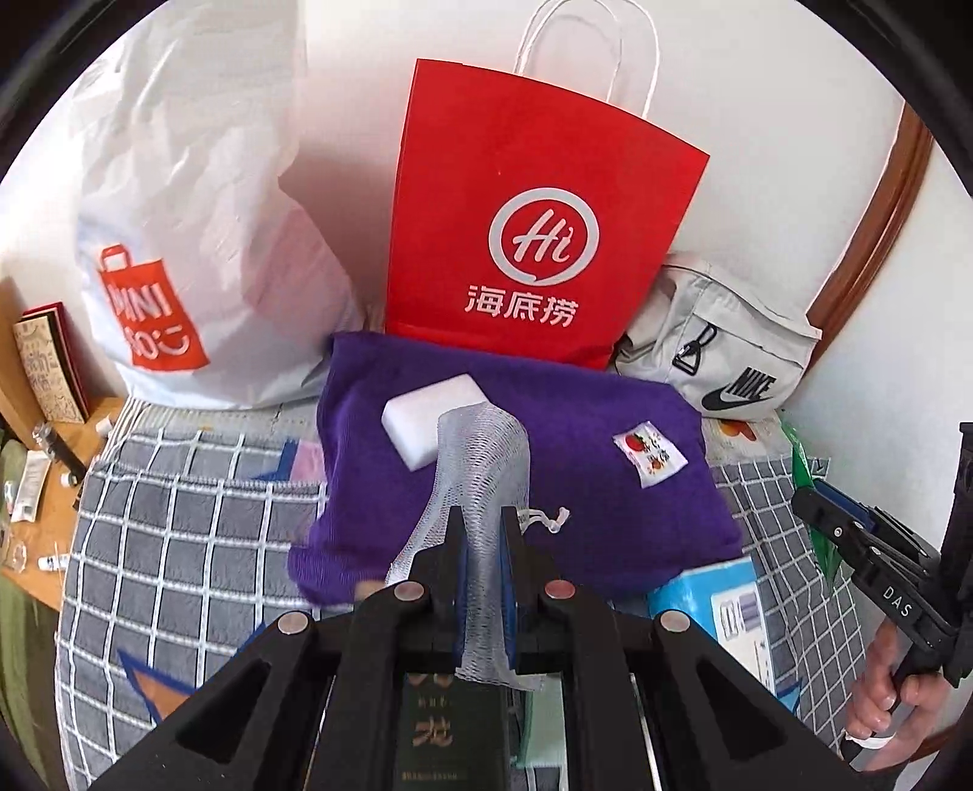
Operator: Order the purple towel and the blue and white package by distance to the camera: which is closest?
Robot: The blue and white package
